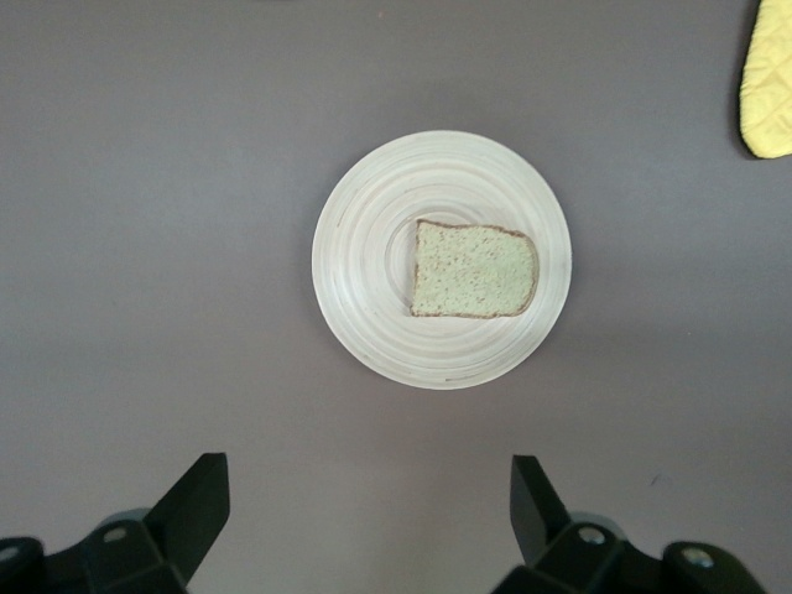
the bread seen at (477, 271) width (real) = 0.145 m
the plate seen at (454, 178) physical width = 0.302 m
